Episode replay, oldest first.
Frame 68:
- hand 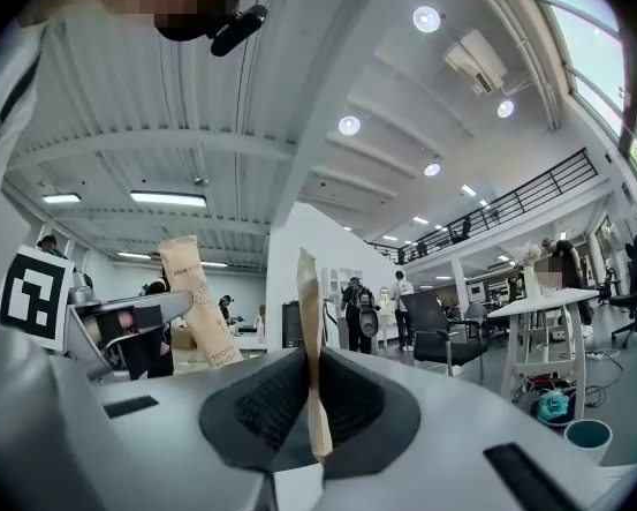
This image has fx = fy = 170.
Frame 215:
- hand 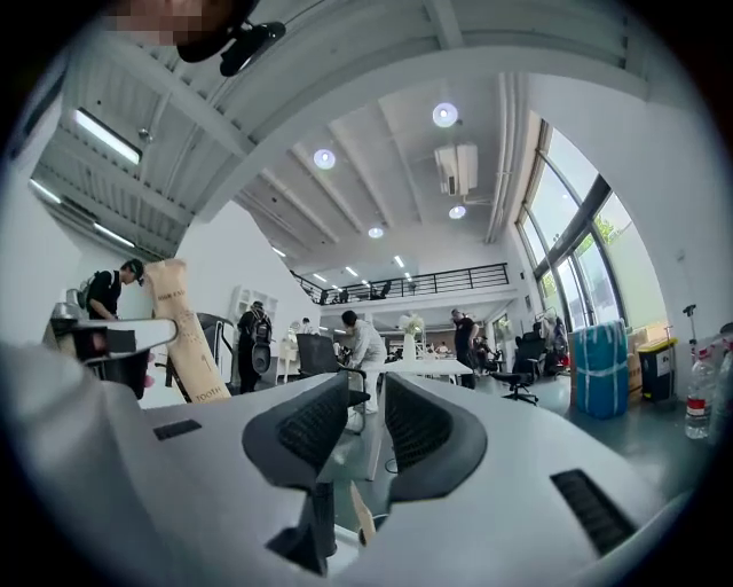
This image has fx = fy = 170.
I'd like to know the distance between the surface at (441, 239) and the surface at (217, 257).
6.77 m
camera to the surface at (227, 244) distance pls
2.76 m
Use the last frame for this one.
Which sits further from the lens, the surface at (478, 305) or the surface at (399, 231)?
The surface at (399, 231)
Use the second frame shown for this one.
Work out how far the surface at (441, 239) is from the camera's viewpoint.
6.16 m
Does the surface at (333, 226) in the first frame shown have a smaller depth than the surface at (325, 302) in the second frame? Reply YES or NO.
YES
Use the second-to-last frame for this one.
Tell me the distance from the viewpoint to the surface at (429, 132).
4.37 m
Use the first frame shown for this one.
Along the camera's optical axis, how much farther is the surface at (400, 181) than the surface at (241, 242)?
2.66 m
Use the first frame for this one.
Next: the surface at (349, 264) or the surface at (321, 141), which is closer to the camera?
The surface at (321, 141)
